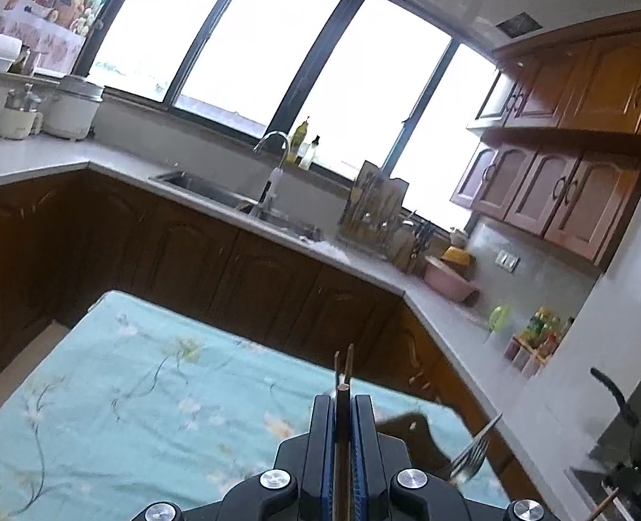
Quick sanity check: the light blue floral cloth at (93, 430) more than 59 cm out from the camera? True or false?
false
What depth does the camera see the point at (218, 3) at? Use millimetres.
1758
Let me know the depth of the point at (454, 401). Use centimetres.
94.4
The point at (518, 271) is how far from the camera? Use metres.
1.728
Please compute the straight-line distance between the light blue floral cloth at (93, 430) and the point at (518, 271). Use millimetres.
1889
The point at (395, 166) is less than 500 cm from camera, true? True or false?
true
